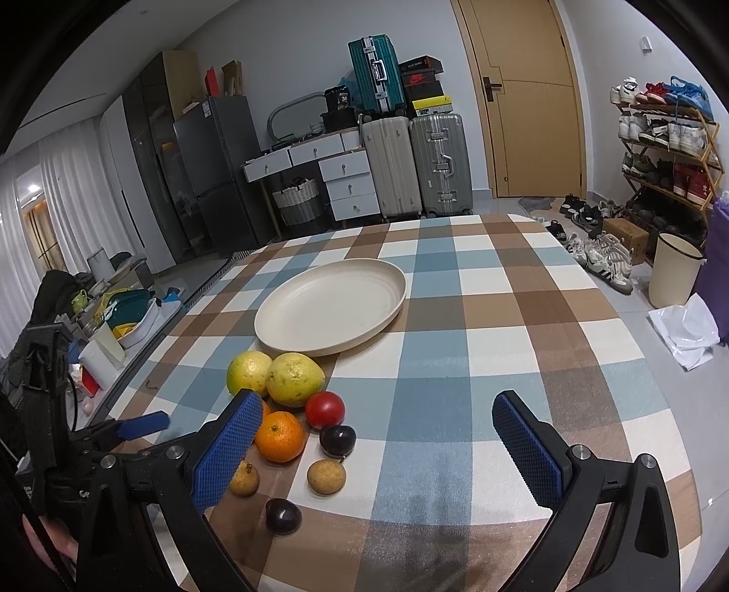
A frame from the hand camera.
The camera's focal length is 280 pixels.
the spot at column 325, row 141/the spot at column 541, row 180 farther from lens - The spot at column 541, row 180.
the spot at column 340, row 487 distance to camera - 0.167 m.
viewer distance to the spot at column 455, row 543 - 0.126 m.
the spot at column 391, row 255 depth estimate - 0.470 m.
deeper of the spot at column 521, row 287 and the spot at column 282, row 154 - The spot at column 282, row 154.
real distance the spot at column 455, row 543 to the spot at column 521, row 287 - 0.298 m.
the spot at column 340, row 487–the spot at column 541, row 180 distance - 2.758 m.
